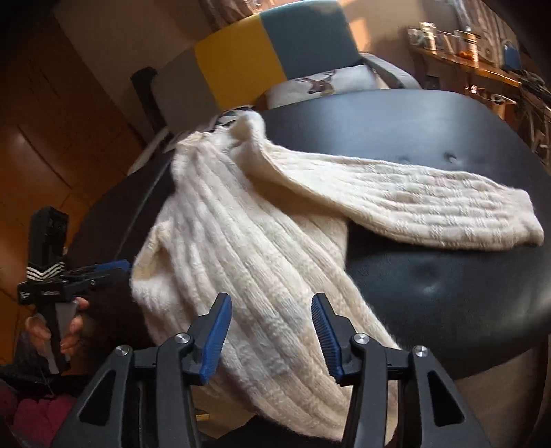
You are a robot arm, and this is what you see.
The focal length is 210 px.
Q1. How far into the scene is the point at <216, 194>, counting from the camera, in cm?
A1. 23 cm.

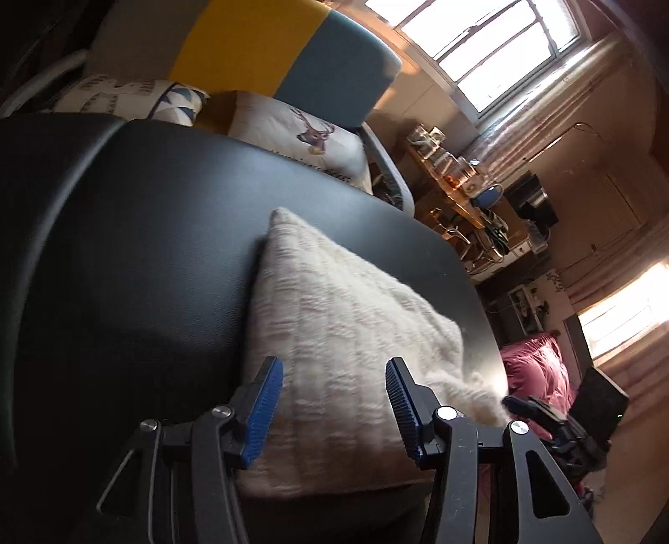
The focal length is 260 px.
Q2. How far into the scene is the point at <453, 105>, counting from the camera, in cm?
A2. 106 cm.

